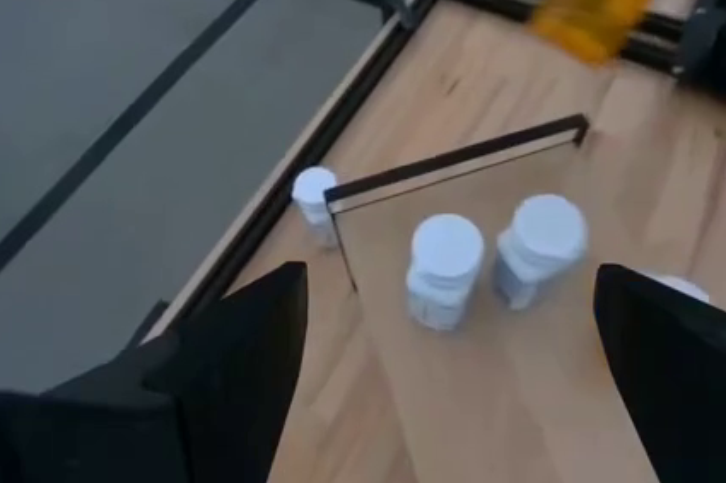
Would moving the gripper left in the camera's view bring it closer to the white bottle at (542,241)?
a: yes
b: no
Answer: b
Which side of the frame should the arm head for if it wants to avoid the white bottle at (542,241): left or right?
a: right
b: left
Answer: b
